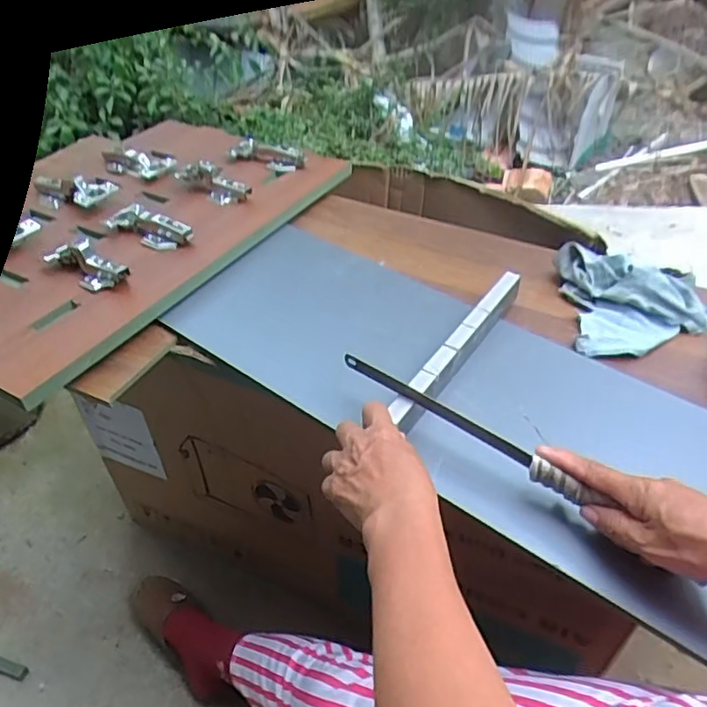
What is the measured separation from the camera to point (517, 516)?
0.467 m

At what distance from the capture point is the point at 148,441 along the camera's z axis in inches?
36.36

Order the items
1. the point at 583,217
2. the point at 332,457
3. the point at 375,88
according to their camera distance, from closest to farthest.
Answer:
the point at 332,457, the point at 583,217, the point at 375,88

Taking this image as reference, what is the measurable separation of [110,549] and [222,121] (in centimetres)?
174.1

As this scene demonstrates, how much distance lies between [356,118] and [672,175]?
3.890 ft

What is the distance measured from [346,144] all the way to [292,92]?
528 mm

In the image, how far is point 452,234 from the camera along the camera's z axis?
79.7 centimetres

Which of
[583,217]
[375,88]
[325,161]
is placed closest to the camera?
[325,161]

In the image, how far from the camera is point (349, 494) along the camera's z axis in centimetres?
42.0

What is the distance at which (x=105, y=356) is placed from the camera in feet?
1.964

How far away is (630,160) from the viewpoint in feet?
7.173

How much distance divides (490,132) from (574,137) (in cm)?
40.0

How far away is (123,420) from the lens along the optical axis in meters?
0.915

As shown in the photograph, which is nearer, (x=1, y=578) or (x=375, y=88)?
(x=1, y=578)

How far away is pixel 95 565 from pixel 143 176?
69.2cm

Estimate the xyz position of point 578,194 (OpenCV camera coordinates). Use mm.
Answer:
(841, -596, 2236)

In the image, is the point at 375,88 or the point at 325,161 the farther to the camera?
the point at 375,88

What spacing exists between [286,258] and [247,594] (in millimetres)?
623

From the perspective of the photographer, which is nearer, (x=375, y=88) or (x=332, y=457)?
(x=332, y=457)

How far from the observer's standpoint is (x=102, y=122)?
194.3 cm

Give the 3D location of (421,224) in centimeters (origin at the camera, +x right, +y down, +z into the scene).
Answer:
(9.3, -17.5, 81.4)

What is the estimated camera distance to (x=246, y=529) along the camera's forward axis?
3.161 feet

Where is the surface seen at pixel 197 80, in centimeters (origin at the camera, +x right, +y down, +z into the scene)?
(-52.9, -92.7, 202.8)
